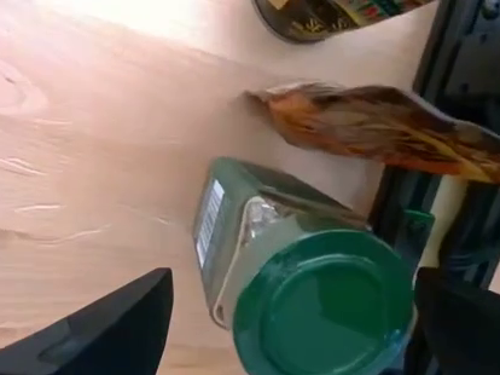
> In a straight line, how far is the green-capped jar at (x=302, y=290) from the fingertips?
Something like 2.2 cm.
